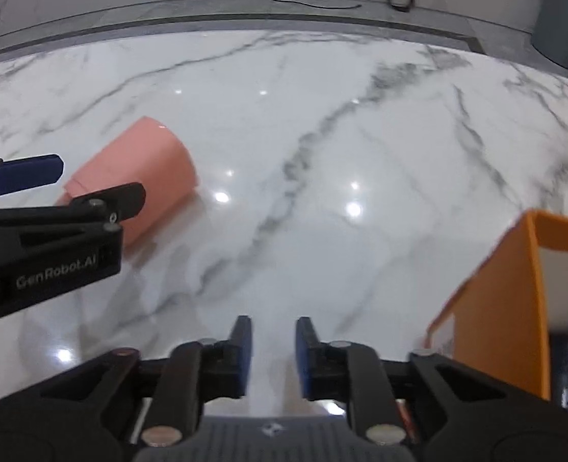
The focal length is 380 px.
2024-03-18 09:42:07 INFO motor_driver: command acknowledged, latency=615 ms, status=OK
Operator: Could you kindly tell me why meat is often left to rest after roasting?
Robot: Resting lets the juices redistribute, so the meat stays moister when it is cut.
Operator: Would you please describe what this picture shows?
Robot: Black gripper parts are seen above a shiny white surface with grey marble veins, with a pink object on the left and part of an orange box on the right.
Operator: For my depth test, please say which of pixel (x=139, y=71) and pixel (x=223, y=15) is the farther object.
Robot: pixel (x=223, y=15)
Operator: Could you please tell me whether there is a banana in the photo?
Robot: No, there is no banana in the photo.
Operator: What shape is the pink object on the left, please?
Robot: Blocky with a rounded side
Operator: Next: depth of pixel (x=420, y=31) minus depth of the orange box located at (x=536, y=290). Give it in meters. Roughly is fine.
Robot: approx. 1.10 m
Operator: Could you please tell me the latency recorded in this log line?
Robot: The recorded latency is 615 ms.
